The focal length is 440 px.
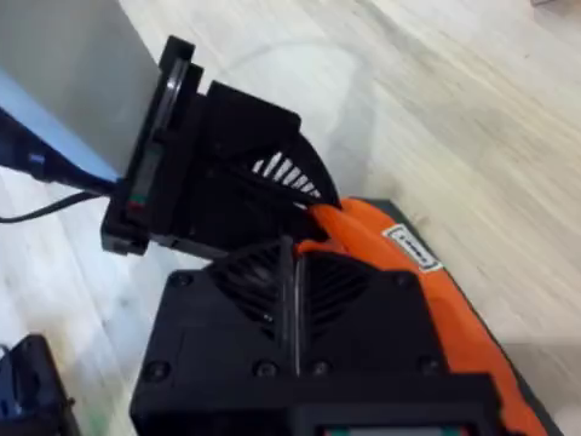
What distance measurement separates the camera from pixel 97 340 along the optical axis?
0.392 m

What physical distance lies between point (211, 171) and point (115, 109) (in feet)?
0.188

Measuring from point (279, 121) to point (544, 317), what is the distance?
0.667ft

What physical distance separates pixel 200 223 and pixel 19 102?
0.095m

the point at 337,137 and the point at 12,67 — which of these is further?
the point at 337,137

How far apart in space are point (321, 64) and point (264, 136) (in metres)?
0.187

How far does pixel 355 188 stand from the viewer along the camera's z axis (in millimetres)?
345

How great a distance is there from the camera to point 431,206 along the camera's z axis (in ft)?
1.050

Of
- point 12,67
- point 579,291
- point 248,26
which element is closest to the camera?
point 12,67

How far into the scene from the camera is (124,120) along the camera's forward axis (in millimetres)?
180

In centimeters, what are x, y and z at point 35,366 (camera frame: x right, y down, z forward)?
(-22.8, 13.3, 39.6)

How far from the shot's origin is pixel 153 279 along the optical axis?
1.276 feet

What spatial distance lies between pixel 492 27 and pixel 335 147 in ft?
0.495

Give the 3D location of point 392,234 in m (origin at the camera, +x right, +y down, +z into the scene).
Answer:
(0.062, 0.010, 0.270)

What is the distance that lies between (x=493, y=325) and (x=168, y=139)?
22.9cm

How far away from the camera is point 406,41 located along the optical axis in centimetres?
36.6

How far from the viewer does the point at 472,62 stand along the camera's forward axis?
33.9cm

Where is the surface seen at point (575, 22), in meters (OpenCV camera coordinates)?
(0.207, -0.142, 0.320)

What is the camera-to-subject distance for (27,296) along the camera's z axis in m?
0.436

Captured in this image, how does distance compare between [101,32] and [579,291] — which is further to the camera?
[579,291]

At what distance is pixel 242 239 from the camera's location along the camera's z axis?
0.219m

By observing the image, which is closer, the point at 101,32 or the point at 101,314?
the point at 101,32

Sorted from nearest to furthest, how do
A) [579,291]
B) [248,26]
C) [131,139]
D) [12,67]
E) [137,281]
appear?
1. [12,67]
2. [131,139]
3. [579,291]
4. [137,281]
5. [248,26]
